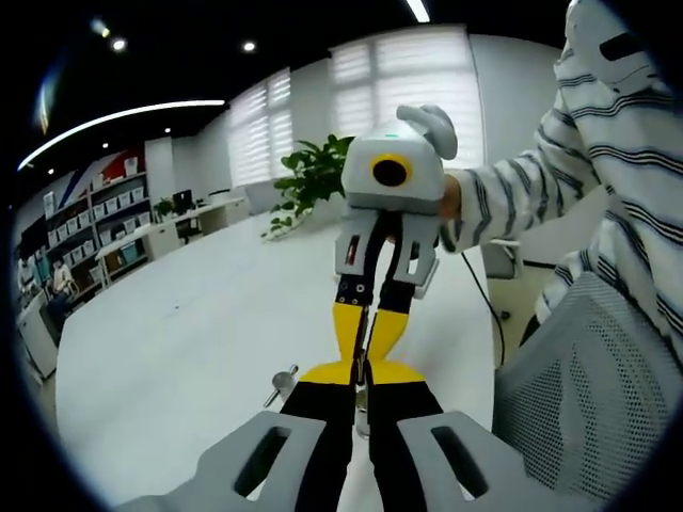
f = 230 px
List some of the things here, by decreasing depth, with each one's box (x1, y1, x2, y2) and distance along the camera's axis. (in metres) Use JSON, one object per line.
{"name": "white window blind", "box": [228, 69, 293, 187], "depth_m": 2.915}
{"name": "black computer monitor", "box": [173, 190, 193, 214], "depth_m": 2.670}
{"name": "green potted plant", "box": [261, 134, 353, 237], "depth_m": 0.749}

